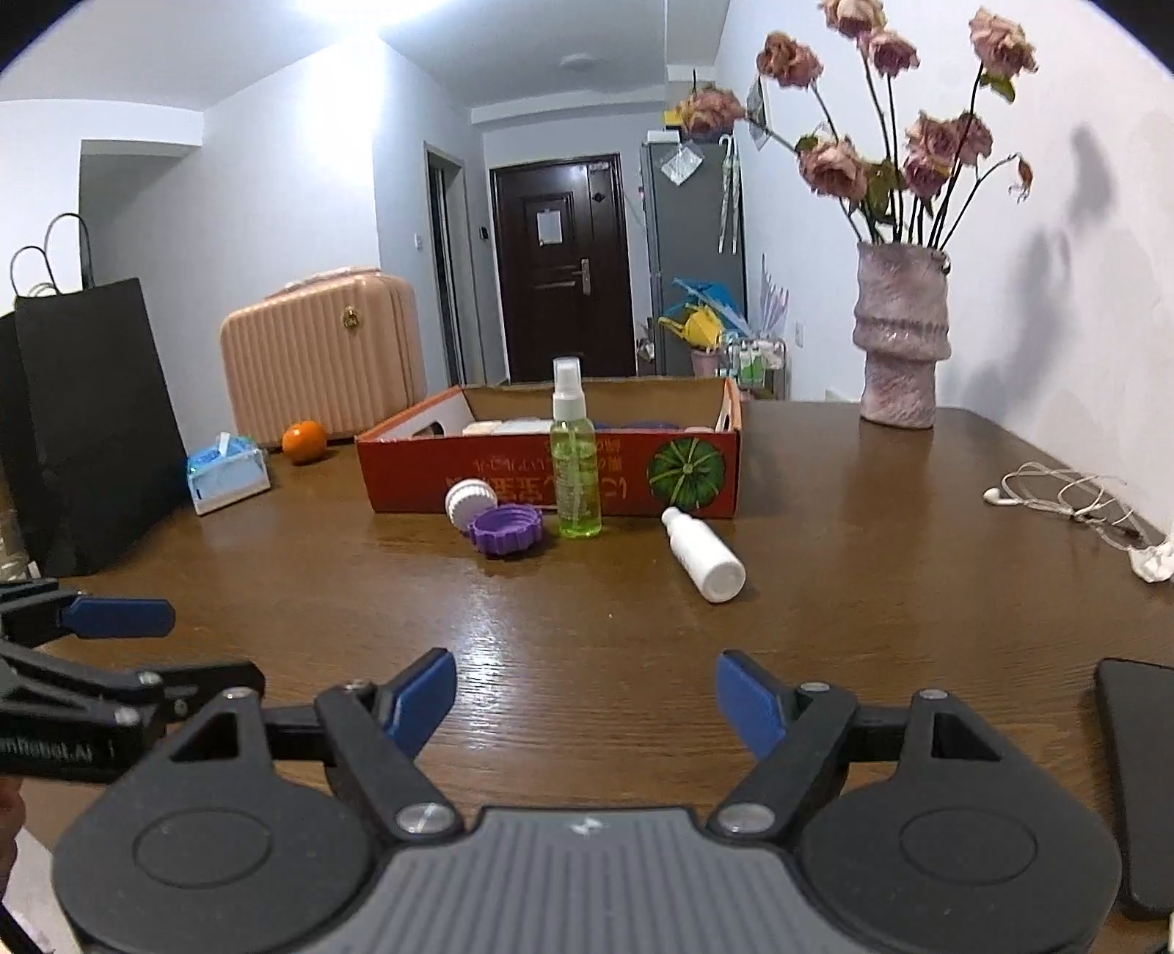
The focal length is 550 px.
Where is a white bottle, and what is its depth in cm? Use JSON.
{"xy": [715, 571], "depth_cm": 30.5}
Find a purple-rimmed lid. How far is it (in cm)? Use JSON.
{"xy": [511, 528], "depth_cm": 40.2}
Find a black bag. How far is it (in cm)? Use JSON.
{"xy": [119, 485], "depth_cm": 47.7}
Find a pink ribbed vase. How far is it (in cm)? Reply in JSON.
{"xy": [902, 319], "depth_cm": 55.5}
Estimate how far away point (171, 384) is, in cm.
297.4
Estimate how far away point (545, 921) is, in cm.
4.4
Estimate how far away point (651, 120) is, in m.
3.831
